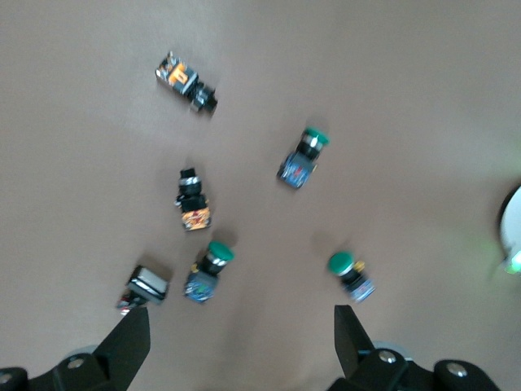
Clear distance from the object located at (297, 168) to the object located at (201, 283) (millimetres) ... 113
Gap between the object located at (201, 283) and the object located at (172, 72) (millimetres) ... 163
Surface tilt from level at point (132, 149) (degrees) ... 0
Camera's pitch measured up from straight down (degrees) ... 17
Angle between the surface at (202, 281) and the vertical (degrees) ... 83
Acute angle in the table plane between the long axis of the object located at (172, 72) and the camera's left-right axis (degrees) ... 39
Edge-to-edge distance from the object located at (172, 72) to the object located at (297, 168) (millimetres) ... 110
